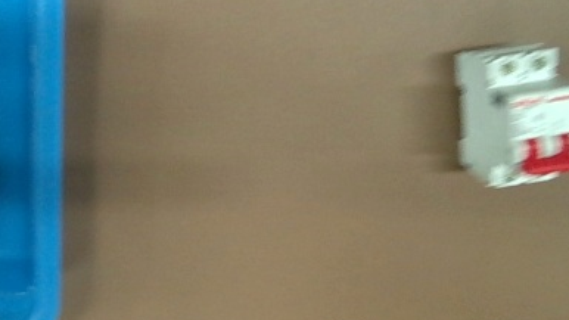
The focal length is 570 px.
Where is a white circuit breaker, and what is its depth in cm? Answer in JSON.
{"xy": [521, 112], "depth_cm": 29.6}
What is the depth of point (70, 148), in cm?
36.9
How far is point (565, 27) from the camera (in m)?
0.35
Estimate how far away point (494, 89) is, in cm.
31.4
